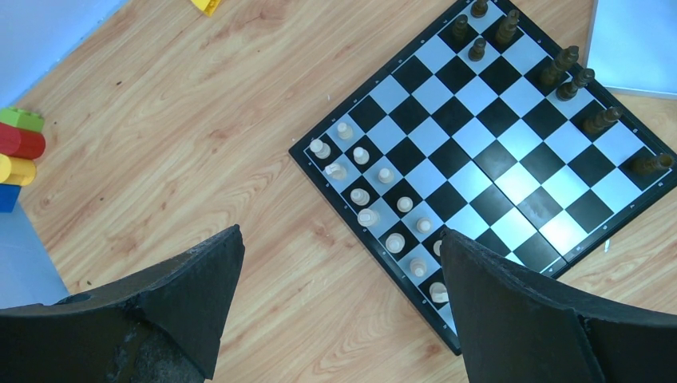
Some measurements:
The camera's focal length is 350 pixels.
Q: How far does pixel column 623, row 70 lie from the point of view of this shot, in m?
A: Roughly 0.347 m from the viewpoint.
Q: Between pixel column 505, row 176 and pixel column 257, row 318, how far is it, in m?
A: Approximately 0.315 m.
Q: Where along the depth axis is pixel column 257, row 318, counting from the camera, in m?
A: It's about 0.401 m away.
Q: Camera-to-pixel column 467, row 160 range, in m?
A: I'd estimate 0.355 m.
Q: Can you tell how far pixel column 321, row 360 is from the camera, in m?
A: Estimated at 0.383 m.
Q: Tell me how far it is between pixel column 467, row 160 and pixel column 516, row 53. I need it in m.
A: Looks like 0.123 m.
